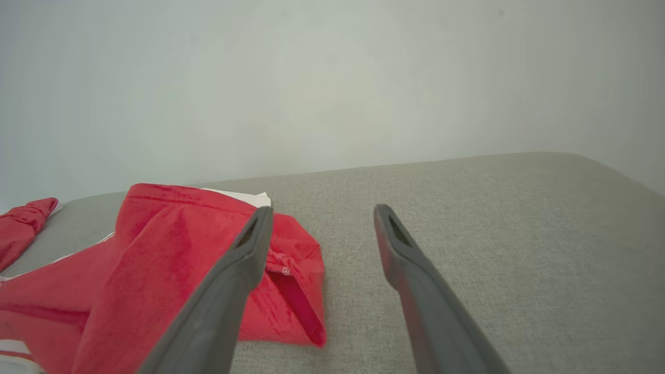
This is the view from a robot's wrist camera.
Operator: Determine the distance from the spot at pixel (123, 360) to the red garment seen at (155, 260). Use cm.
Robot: 7.8 cm.
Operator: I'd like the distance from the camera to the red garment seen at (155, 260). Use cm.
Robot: 21.9 cm.
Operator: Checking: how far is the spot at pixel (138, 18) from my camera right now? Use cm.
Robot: 48.4 cm.
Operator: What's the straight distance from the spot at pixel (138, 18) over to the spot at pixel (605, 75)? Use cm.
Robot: 89.8 cm.
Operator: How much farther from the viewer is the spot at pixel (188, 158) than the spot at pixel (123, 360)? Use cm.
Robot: 45.3 cm.
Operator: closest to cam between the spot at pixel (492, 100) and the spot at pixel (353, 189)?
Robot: The spot at pixel (353, 189).
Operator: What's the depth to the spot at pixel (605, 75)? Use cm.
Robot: 43.4 cm.
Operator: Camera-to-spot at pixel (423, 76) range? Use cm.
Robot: 47.9 cm.
